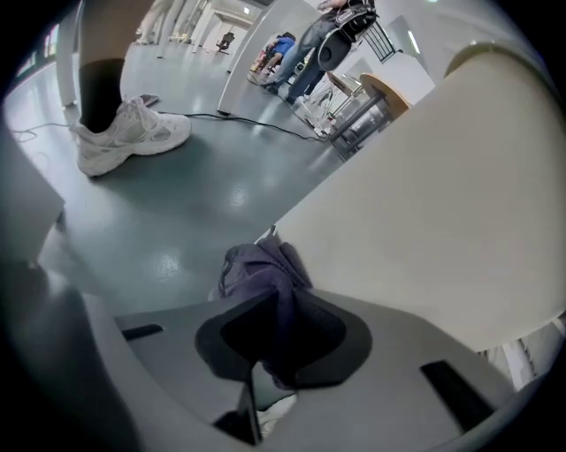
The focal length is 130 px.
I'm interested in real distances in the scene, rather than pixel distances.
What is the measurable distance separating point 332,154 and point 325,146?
0.10m

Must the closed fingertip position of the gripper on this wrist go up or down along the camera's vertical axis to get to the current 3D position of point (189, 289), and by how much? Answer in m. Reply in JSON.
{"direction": "down", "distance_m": 0.058}

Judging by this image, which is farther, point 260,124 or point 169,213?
point 260,124

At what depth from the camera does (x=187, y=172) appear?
0.835 feet

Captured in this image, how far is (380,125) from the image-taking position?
1199mm

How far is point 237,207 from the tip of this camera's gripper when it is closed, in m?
0.23

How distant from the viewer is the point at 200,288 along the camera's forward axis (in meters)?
0.19

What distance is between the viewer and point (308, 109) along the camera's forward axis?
161.8cm

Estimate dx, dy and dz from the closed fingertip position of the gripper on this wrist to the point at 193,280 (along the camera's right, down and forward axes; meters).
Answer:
(-0.145, 0.046, 0.081)

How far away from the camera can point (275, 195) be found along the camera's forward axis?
391 millimetres

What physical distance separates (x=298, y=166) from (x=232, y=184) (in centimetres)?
34.4

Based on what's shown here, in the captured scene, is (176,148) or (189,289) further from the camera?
(176,148)

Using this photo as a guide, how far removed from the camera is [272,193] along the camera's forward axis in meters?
0.39

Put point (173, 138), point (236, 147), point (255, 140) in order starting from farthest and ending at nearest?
point (255, 140) → point (236, 147) → point (173, 138)

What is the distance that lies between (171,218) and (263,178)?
271 millimetres

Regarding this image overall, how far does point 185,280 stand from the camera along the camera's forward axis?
0.18 metres

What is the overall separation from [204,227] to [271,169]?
0.30 meters

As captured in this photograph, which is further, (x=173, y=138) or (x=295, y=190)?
(x=295, y=190)

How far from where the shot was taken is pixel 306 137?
83.2cm

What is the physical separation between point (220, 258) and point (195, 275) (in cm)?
5.6

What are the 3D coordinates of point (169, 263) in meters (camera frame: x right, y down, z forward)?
(-0.189, 0.070, 0.175)

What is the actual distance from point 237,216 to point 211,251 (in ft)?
0.31

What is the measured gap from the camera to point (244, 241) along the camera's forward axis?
0.899 feet

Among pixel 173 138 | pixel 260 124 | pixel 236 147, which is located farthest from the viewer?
pixel 260 124

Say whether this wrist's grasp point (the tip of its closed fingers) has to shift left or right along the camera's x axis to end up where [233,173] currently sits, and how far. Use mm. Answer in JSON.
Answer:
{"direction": "left", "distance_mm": 127}

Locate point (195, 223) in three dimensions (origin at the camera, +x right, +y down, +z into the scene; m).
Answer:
(-0.170, 0.004, 0.228)

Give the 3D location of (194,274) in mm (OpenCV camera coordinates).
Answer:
(-152, 89, 193)
